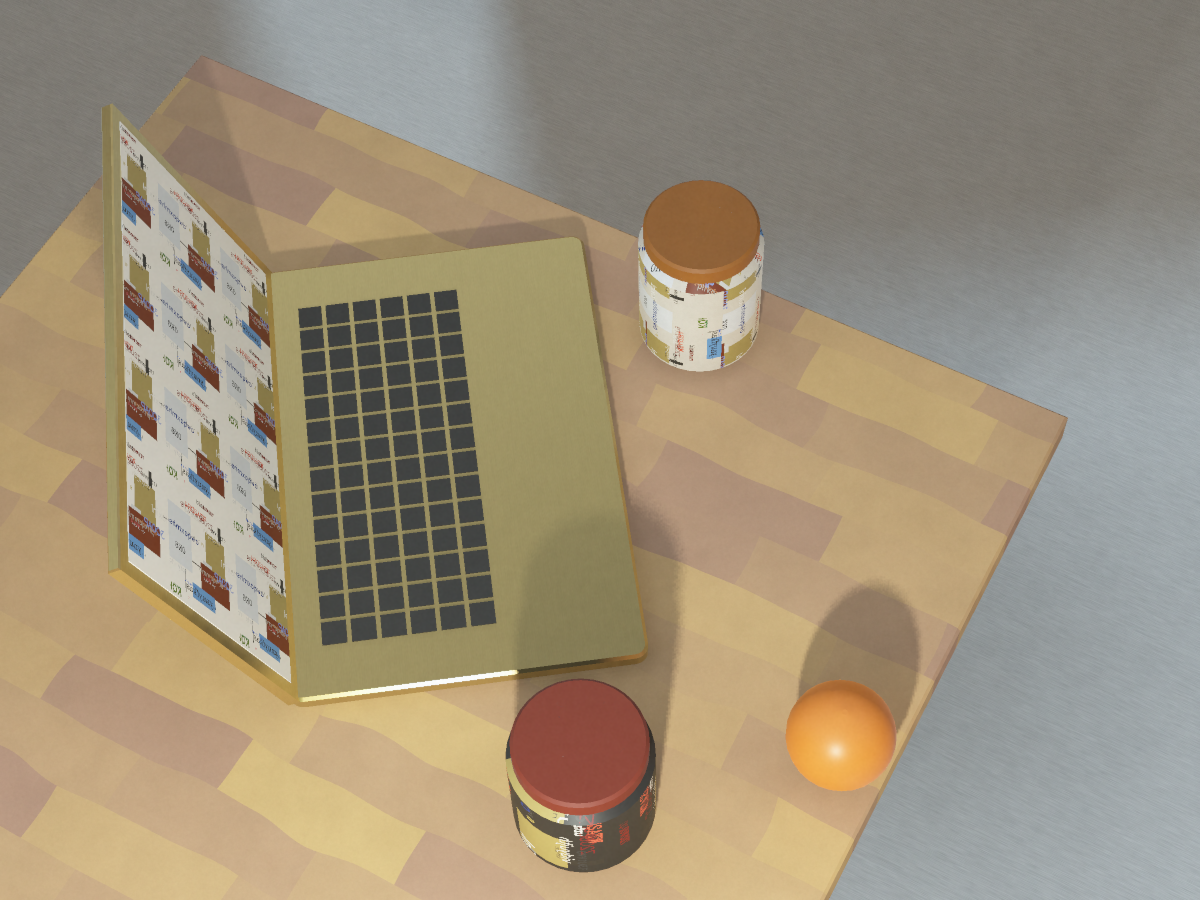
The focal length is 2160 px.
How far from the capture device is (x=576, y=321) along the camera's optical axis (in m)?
1.493

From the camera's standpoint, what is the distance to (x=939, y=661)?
1364 millimetres

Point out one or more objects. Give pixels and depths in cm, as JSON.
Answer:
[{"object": "laptop", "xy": [359, 453], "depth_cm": 144.0}]

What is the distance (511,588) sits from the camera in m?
1.385

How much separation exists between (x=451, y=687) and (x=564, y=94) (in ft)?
4.224

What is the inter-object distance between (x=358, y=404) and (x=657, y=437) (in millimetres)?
204

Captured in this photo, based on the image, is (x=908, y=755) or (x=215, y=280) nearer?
(x=215, y=280)

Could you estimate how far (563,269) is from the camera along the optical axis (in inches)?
59.69

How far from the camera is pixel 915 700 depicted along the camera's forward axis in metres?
1.350

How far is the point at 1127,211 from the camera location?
240.7 cm

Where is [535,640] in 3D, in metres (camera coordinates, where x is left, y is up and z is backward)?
(0.041, -0.121, -1.365)

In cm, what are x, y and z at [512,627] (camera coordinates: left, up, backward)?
(5.6, -11.3, -137.0)

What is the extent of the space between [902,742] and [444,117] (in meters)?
1.346

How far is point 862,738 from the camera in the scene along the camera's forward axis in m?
1.271

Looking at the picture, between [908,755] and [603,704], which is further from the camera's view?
[908,755]

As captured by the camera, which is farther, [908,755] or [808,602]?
[908,755]

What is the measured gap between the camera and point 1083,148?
8.054 ft

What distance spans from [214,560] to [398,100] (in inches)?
51.65
